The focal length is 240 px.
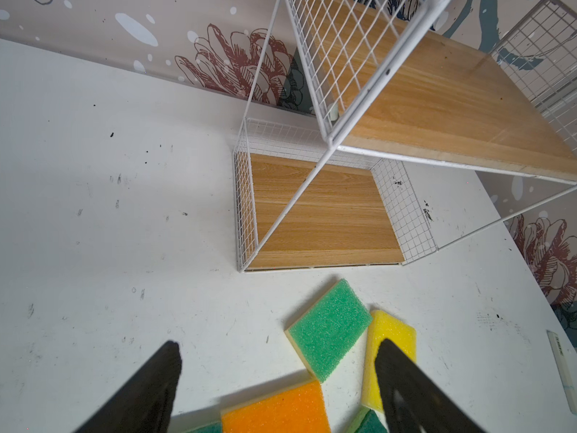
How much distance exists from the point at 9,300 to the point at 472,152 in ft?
1.434

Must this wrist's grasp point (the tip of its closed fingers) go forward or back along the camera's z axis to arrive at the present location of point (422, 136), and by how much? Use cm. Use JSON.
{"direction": "forward", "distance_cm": 7.9}

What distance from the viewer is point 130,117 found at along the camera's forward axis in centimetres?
37.4

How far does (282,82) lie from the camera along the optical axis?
20.56 inches

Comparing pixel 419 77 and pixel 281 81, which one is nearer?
pixel 419 77

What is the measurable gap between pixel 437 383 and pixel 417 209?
30.9cm

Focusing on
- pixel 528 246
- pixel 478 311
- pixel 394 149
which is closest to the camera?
pixel 394 149

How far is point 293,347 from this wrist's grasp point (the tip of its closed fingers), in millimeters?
251

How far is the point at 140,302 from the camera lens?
27.4cm

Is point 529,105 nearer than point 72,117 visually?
Yes

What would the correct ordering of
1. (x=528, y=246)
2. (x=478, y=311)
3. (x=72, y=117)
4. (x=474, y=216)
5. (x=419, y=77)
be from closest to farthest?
(x=419, y=77), (x=72, y=117), (x=478, y=311), (x=474, y=216), (x=528, y=246)

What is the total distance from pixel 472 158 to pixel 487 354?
16.56 inches

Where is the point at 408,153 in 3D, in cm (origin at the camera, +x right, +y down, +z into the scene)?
(8.1, -4.0, 16.9)

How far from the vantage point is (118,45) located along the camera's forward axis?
1.342 feet

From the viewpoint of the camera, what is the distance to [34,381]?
0.216m

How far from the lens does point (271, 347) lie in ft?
1.018

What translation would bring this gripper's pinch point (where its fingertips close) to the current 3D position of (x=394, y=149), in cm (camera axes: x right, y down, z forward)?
(7.4, -9.0, 6.8)

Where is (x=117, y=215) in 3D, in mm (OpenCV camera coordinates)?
(-222, -1, 304)

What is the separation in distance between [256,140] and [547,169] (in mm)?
382

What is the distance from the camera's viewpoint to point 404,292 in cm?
43.3

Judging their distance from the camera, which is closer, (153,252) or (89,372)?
(89,372)

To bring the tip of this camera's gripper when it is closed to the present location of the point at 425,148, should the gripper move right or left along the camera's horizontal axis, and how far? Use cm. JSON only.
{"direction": "right", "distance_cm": 9.8}

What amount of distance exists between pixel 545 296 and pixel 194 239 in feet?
2.758

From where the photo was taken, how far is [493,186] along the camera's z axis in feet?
2.497

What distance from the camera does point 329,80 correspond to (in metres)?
0.162

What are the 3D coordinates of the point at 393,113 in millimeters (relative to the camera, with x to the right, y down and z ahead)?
(74, -69, 175)

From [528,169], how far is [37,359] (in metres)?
0.475
